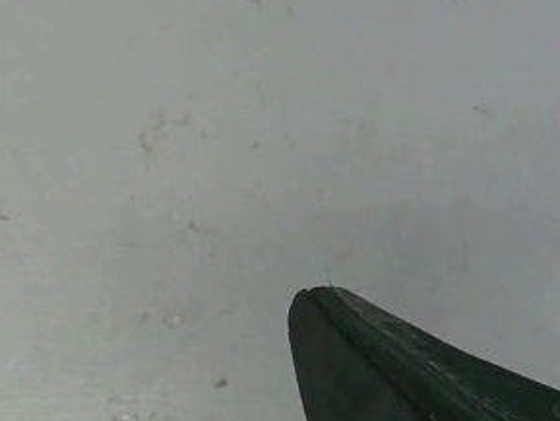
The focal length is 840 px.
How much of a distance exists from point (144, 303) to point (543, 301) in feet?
0.560

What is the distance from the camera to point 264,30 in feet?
1.458

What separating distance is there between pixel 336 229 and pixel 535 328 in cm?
9.1

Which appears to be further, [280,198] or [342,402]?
[280,198]

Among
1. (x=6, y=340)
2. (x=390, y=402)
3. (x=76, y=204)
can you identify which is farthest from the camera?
(x=76, y=204)

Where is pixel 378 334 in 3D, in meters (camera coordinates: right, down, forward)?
(0.012, 0.016, 0.116)

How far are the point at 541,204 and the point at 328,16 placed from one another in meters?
0.136

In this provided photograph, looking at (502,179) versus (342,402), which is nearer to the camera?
(342,402)

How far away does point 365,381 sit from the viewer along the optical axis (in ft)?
0.388

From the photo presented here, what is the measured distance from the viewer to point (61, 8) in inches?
17.56

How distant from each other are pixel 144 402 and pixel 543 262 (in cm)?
18.4

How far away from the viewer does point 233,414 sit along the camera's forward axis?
37.2cm

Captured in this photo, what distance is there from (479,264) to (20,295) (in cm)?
20.7

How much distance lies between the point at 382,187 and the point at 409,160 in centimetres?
1.9

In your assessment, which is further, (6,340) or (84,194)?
(84,194)

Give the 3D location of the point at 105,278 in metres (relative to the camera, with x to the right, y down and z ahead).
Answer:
(-0.081, 0.032, 0.391)

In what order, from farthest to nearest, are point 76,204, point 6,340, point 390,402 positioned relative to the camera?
point 76,204, point 6,340, point 390,402

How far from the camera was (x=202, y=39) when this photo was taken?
441 mm

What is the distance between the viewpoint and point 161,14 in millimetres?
446

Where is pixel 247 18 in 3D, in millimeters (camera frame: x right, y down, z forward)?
(-18, -100, 447)

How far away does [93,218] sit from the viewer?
402 mm

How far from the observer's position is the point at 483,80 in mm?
437

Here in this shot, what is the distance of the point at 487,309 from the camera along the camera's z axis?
0.395m
